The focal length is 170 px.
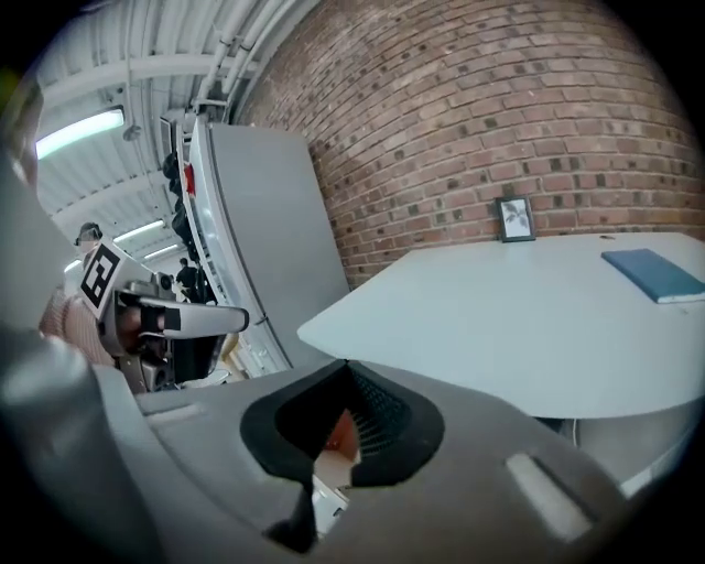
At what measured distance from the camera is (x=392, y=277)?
454 millimetres

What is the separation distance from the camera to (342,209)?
2.836 ft

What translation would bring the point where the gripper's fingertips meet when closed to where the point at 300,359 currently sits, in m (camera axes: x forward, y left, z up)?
(0.594, 0.211, -0.308)

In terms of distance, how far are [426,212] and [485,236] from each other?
0.240 meters

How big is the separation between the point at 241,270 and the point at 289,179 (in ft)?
1.541

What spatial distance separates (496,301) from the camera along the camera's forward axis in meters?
0.202

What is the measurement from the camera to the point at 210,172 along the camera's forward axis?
1.416 ft

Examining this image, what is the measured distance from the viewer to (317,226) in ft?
2.651

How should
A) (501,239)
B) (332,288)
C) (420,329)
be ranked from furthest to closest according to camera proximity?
(332,288), (501,239), (420,329)

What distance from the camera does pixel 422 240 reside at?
2.161 feet

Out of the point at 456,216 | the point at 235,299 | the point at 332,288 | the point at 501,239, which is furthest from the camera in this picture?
the point at 332,288

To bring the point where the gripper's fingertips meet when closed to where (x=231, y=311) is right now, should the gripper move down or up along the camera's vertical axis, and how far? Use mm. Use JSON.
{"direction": "up", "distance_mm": 24}

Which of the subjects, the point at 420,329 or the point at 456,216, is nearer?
the point at 420,329

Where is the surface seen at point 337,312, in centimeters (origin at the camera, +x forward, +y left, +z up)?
(34.3, 2.2, -6.7)

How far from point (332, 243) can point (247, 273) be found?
460mm

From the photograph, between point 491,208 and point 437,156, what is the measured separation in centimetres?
26.7

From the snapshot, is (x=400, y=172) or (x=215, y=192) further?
(x=400, y=172)

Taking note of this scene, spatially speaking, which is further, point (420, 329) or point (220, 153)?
point (220, 153)

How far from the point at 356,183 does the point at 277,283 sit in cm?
59.2

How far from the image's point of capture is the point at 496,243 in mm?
440

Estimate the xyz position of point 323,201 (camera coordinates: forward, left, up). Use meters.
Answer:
(0.837, 0.133, 0.422)

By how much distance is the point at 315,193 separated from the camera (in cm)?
80.0

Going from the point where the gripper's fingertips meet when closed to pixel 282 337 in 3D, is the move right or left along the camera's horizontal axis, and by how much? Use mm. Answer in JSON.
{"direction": "left", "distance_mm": 265}

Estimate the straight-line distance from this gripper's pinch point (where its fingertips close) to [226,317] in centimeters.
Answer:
11.1

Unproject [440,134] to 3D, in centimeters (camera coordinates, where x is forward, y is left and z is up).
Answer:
(44.2, -33.0, 52.2)

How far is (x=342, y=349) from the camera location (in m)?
0.222

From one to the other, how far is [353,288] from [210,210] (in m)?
0.824
